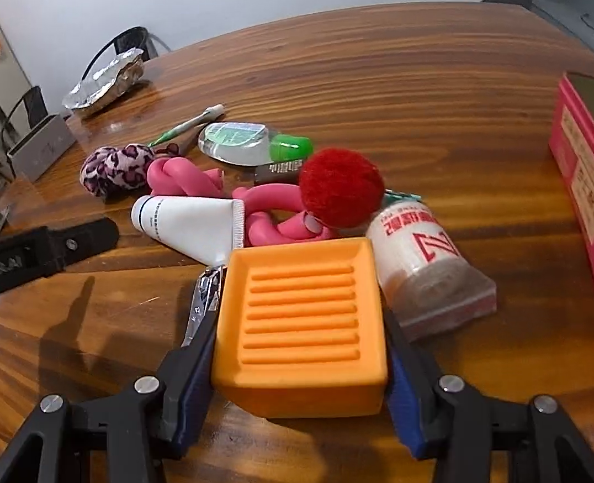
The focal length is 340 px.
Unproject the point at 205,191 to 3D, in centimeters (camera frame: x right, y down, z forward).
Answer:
(-5.8, -3.1, 20.6)

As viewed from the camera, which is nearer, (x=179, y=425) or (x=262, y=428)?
(x=179, y=425)

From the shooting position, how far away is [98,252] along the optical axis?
0.513ft

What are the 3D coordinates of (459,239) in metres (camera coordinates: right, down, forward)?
(0.088, -0.001, 0.170)

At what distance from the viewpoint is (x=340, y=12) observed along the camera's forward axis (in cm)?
52.7

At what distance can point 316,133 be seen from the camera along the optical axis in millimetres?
268

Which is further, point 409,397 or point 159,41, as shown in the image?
point 159,41

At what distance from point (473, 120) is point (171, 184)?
233 millimetres

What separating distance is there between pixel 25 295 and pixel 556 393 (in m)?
0.386

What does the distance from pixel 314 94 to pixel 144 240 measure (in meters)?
0.213

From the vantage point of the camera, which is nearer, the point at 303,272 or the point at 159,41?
the point at 303,272

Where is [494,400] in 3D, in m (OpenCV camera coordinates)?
(0.051, 0.042, 0.070)

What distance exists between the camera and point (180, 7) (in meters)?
1.578

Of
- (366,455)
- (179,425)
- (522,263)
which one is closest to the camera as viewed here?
(179,425)

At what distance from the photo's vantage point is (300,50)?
16.45 inches

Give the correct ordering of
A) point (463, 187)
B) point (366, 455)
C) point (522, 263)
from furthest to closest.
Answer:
point (463, 187) → point (522, 263) → point (366, 455)

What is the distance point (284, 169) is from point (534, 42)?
1.358ft

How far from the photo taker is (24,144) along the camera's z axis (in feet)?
1.380

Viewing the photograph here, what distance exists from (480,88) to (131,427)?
1.129ft

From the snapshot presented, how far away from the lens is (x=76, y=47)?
184.1 cm

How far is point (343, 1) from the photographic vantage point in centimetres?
142.7

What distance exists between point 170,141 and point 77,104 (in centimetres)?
34.8

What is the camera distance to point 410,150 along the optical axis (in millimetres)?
226
